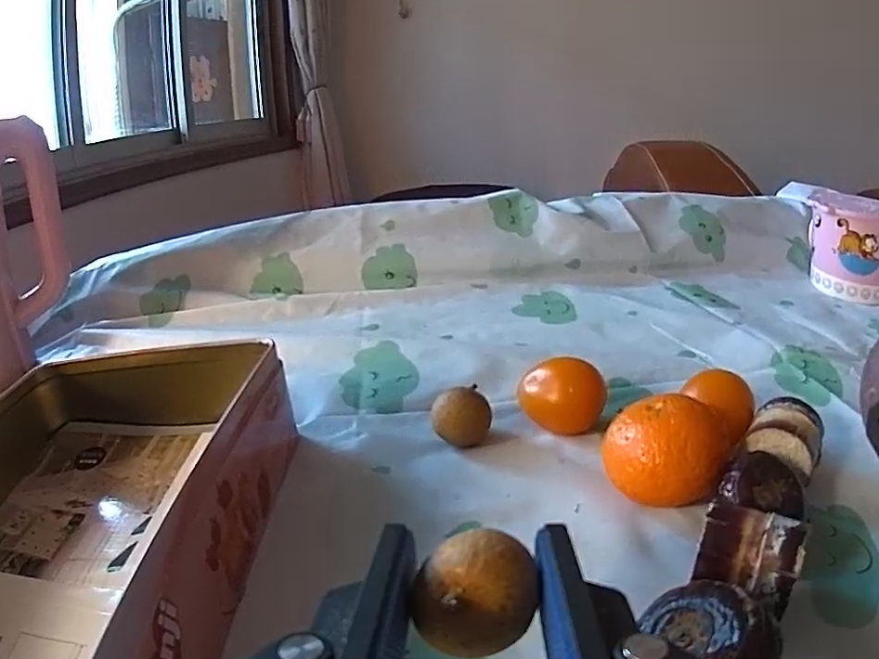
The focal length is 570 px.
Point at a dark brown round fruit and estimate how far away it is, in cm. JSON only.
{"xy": [476, 590], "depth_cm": 10.1}
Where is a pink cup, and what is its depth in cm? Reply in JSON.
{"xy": [858, 234], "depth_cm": 38.3}
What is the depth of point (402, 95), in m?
2.344
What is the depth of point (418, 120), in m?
2.389
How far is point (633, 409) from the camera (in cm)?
20.3
